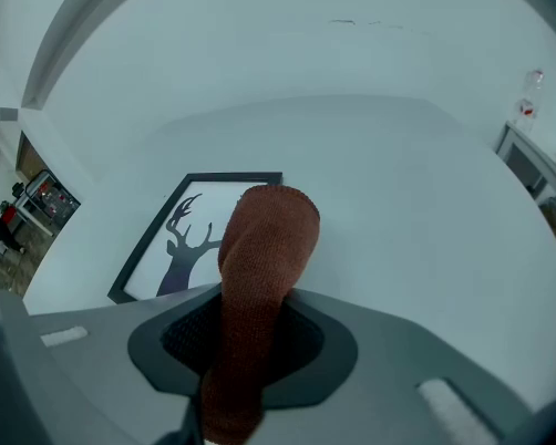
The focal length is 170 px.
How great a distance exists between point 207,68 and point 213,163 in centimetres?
47.5

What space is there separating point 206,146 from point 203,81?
40.8cm

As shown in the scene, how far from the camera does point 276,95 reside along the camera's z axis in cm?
47.7

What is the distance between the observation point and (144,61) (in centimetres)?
33.5

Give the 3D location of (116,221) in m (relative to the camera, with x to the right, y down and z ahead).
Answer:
(-0.247, 0.006, 0.189)

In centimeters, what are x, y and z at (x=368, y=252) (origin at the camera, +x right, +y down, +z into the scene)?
(8.2, 2.8, 14.6)

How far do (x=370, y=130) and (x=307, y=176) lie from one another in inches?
7.35

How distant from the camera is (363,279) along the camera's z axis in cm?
13.5

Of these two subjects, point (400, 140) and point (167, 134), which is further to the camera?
point (167, 134)

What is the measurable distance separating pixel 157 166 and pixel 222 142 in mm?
140

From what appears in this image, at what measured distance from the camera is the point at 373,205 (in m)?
0.173

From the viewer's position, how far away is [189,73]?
0.406 meters

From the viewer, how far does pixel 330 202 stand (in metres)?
0.180

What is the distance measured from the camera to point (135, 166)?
287 mm

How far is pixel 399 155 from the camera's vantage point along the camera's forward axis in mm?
218

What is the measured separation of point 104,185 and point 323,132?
1.621 feet

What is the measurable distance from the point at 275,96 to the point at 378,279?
593mm

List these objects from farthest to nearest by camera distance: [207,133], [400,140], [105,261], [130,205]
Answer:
[207,133] > [400,140] > [130,205] > [105,261]

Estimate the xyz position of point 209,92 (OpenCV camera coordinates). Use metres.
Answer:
(-0.237, -0.476, 0.470)

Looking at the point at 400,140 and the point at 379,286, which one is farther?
the point at 400,140

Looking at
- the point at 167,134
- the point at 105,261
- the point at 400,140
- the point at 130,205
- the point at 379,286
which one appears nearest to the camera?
the point at 379,286

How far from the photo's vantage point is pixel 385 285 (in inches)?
5.14

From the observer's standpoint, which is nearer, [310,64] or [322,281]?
[322,281]
